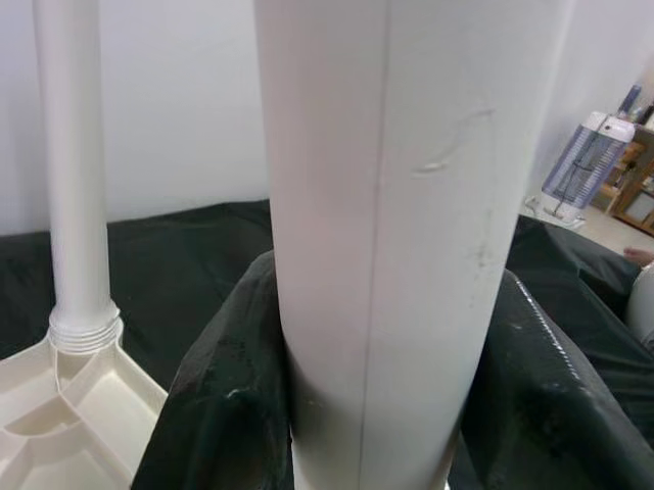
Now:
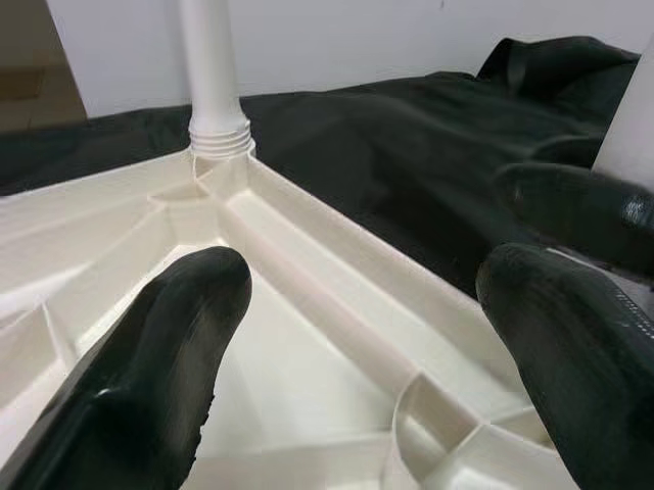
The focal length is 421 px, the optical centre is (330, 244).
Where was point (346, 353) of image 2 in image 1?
out of view
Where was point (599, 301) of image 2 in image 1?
on the gripper
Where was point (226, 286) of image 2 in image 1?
on the gripper
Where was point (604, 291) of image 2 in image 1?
on the gripper
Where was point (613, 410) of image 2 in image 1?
on the gripper
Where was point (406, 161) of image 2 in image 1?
hidden
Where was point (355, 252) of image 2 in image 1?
out of view
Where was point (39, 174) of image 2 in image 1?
out of view
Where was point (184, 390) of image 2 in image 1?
on the gripper
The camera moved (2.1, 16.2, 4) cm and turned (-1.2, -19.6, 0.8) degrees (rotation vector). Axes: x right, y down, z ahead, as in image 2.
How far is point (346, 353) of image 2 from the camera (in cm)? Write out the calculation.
In image 1: out of view, so can't triangulate
Depth ~ 20.4 cm
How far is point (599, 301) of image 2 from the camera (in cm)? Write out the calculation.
In image 1: it moves with the camera, so can't triangulate
Depth ~ 6.7 cm
